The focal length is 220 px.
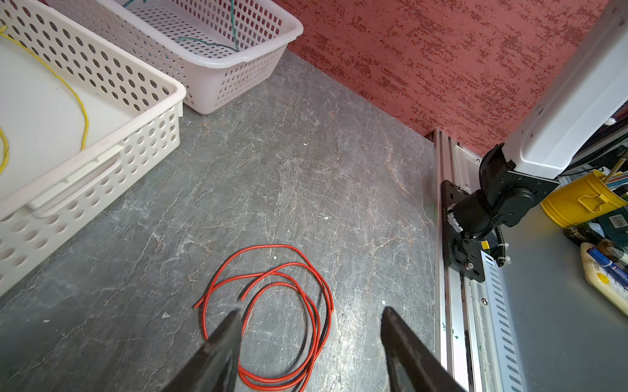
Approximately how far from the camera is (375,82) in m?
0.61

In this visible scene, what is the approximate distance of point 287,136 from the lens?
0.39 metres

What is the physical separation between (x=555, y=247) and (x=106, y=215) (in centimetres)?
82.5

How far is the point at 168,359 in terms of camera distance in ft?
0.60

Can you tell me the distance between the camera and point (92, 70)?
0.26 m

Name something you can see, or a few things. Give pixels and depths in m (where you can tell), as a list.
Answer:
- grey marbled table (306, 170): 0.360 m
- thin red cable coil (316, 326)

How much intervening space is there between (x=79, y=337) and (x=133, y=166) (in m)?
0.14

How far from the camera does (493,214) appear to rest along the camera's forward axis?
33.3cm

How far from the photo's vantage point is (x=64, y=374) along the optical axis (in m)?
0.16

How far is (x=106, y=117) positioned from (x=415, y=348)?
38.4 centimetres

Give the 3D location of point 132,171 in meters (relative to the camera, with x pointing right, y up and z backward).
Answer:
(-0.191, 0.023, -0.235)

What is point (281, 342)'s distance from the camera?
218 millimetres

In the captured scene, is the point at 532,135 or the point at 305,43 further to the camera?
the point at 305,43

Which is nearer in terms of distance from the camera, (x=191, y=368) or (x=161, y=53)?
(x=191, y=368)

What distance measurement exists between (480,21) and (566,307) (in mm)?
551

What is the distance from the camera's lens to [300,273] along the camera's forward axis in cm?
26.3

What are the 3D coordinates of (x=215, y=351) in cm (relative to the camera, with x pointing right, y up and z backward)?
(-3.1, -4.8, -7.1)

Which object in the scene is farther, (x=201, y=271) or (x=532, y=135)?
(x=532, y=135)
